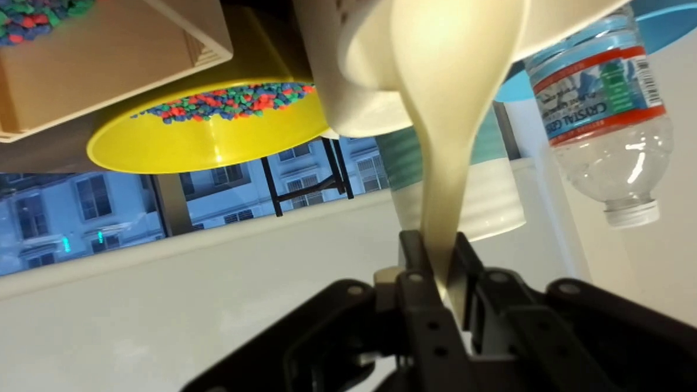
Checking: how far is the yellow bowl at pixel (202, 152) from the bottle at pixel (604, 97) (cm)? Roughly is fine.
Looks like 30 centimetres.
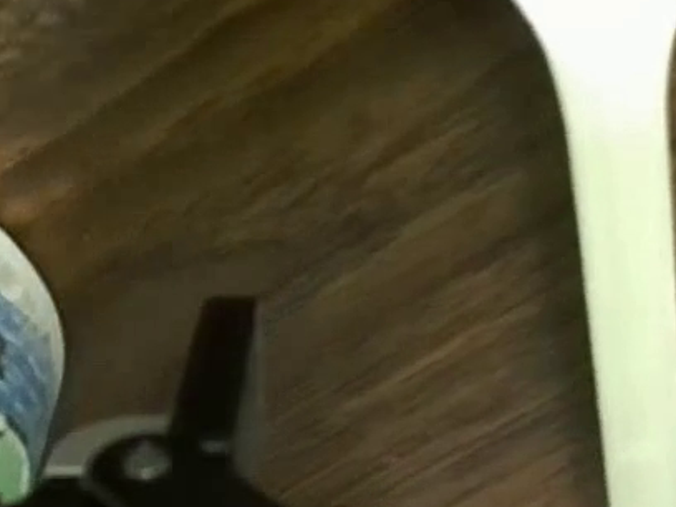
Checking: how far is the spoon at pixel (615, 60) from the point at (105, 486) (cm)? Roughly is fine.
Looks like 8 centimetres.
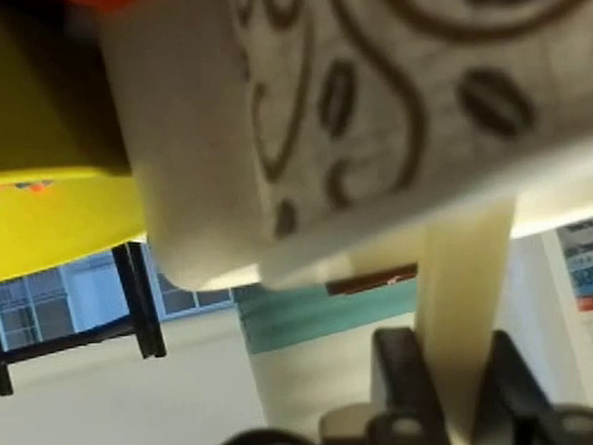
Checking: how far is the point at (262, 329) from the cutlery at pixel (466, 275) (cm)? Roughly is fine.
Looks like 31 centimetres.
